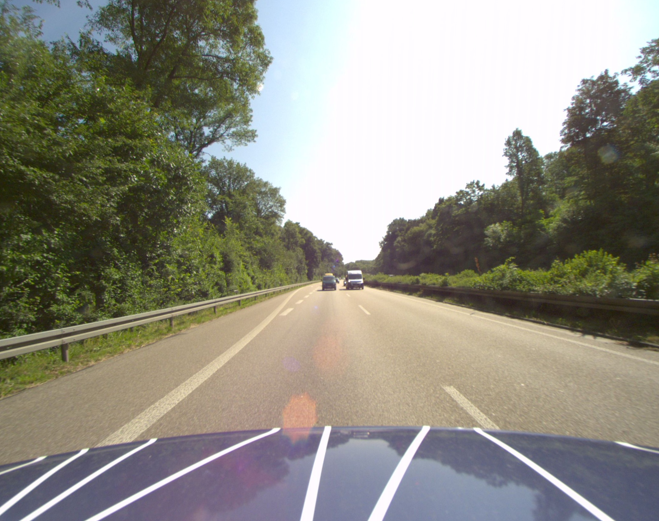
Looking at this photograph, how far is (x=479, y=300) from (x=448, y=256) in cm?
4294

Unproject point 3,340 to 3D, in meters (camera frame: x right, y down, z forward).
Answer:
(-7.37, 1.81, 6.44)

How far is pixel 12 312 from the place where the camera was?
21.4ft

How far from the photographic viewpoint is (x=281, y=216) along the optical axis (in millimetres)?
70133

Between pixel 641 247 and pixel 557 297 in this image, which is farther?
pixel 641 247

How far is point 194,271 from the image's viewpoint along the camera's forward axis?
1535 cm

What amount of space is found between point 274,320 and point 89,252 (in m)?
6.70

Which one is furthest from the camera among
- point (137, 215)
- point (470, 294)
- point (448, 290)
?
point (448, 290)

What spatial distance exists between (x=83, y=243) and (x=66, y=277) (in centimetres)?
138

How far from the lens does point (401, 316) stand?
1185 centimetres

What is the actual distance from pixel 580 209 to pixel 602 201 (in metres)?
3.29

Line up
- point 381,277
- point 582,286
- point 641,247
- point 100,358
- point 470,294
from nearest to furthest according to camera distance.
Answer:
1. point 100,358
2. point 582,286
3. point 470,294
4. point 641,247
5. point 381,277

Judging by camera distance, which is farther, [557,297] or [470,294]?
[470,294]

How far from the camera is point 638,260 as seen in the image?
895 inches

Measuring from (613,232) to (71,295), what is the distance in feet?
118

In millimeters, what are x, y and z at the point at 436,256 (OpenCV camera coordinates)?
(23025, -769, 62912)

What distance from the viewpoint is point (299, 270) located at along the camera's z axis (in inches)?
2852

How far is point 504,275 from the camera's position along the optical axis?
11780mm

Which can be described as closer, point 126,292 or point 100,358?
point 100,358

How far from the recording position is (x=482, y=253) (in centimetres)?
4746

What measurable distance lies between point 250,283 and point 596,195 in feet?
115

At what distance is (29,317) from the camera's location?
6854 mm

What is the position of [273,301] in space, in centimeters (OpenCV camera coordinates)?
(-428, 316, 2222)
